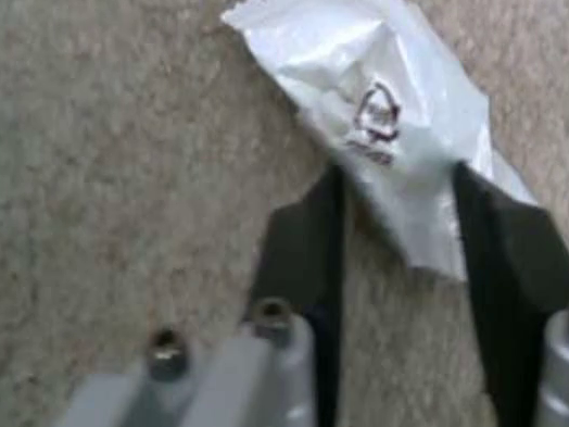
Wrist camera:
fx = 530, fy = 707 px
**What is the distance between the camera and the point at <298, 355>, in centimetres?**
8.1 centimetres

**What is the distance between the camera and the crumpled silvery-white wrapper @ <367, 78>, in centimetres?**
12.0 centimetres

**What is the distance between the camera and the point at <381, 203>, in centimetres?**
12.9 centimetres

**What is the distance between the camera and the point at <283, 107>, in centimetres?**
15.4 centimetres

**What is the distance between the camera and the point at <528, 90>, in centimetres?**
15.4 centimetres

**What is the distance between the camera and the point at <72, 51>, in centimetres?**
15.4 centimetres

